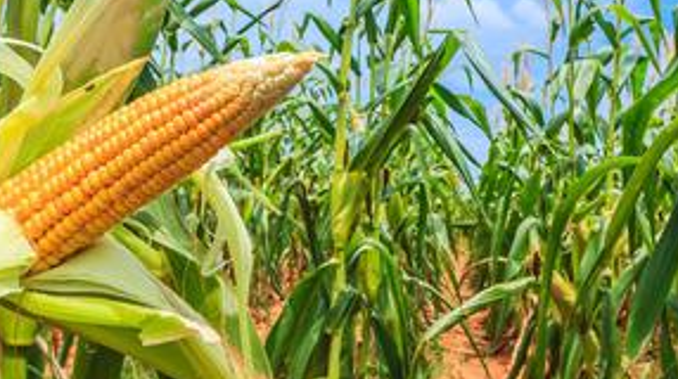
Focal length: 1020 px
I'm wondering whether the yellow corn cob at 141,152 is less wide than 0.1 m. -> yes
